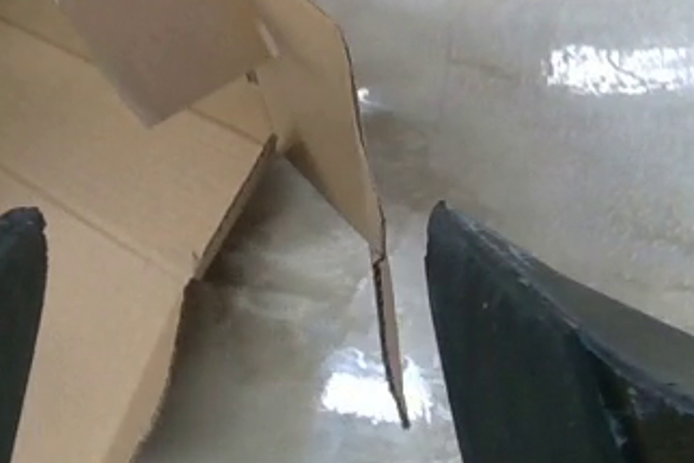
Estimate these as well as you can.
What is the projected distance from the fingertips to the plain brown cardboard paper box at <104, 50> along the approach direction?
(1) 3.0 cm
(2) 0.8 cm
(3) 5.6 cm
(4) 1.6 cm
3
